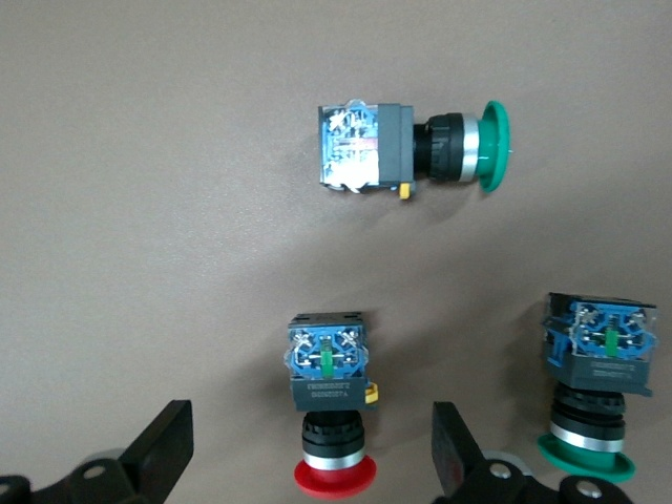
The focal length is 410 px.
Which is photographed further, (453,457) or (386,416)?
(386,416)

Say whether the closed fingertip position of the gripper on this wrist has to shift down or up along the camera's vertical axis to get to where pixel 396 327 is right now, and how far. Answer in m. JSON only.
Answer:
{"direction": "up", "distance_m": 0.027}

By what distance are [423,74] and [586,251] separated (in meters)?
0.118

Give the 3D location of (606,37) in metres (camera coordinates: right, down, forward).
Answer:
(0.126, -0.104, 0.191)

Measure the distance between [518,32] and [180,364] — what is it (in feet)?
0.769

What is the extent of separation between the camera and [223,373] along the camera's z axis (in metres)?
0.209

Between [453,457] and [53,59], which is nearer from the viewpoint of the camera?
[453,457]

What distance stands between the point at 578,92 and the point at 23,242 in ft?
0.939

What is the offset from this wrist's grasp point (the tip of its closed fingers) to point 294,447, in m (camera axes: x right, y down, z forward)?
(-0.013, 0.038, 0.047)

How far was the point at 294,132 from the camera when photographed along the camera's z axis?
19.9cm

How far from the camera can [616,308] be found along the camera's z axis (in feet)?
0.572

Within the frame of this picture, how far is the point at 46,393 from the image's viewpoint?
0.214 m

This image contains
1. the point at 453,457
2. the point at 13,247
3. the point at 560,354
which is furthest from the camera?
the point at 13,247

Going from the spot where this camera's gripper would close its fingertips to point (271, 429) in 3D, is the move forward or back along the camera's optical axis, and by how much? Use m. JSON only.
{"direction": "forward", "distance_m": 0.047}

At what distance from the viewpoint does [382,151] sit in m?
0.170

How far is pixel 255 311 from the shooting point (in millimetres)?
206

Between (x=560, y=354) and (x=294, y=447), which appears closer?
(x=560, y=354)

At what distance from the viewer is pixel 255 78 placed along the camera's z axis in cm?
19.7

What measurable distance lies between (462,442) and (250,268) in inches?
5.01

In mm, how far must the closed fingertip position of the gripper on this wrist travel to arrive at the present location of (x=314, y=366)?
20

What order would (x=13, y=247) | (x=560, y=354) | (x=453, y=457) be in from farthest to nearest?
1. (x=13, y=247)
2. (x=560, y=354)
3. (x=453, y=457)

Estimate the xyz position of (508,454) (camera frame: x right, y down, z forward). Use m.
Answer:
(0.088, 0.102, 0.209)

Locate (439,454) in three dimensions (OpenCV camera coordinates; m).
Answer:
(0.034, 0.068, 0.139)

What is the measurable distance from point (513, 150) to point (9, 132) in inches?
9.86

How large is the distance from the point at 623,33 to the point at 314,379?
0.707ft

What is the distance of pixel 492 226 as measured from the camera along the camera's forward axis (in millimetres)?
200

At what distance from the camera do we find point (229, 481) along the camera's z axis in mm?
214
